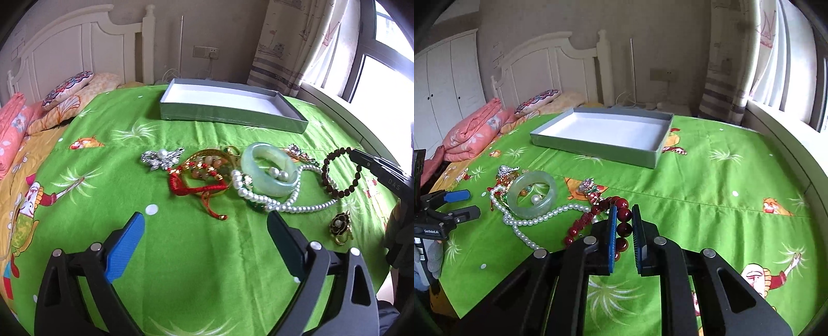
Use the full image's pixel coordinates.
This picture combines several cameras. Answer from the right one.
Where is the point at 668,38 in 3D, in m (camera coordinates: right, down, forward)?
(0.290, -0.830, 0.707)

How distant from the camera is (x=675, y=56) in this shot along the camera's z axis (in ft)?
2.543

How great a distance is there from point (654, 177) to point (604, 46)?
40.24 inches

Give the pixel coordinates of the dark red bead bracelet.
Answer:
(624, 214)

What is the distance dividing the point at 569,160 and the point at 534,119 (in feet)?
1.267

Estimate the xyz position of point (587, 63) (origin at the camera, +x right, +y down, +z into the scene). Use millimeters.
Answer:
(-245, -763, 921)

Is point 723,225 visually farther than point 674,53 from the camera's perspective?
No

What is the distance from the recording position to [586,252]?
0.064 metres

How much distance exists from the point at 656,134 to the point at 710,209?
0.200 meters

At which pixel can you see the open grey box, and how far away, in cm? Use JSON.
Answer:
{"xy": [606, 134], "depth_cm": 33.1}

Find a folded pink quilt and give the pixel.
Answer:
(473, 132)

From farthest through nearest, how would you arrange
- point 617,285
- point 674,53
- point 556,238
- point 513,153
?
point 674,53 > point 513,153 > point 556,238 > point 617,285

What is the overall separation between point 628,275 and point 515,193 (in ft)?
0.606

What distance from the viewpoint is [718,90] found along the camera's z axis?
22.36 inches

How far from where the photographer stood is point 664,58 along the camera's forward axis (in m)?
0.804

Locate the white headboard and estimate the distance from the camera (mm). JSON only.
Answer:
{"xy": [548, 69], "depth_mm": 1011}

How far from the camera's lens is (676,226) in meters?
0.157

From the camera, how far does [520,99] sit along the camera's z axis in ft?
4.150

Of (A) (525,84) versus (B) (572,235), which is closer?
(B) (572,235)

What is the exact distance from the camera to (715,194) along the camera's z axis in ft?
0.601

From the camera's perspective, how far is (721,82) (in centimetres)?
53.8
